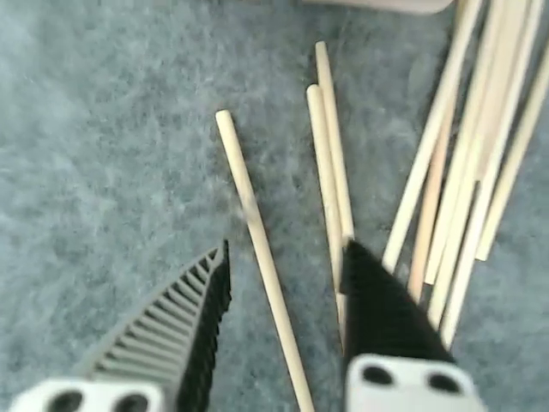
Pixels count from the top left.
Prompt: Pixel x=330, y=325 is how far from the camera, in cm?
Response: 15.7

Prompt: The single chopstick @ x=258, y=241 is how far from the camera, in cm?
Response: 15.1

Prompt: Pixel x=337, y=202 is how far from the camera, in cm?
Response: 15.5

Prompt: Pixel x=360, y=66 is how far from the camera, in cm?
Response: 15.8

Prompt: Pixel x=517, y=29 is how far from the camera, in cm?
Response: 16.2

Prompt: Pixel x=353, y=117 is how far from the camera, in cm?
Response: 15.7

